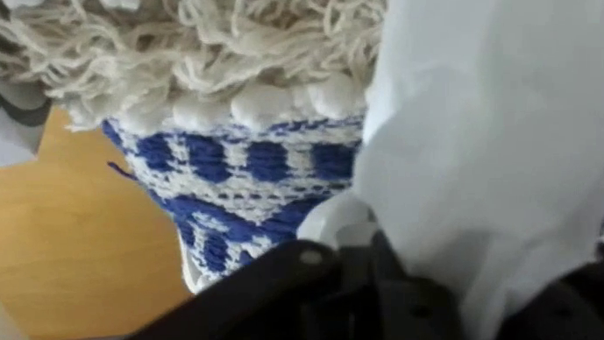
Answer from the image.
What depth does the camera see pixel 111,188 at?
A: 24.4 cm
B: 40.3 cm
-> B
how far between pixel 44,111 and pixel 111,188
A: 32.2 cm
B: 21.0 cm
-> B
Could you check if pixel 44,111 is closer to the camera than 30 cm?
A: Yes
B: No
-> A
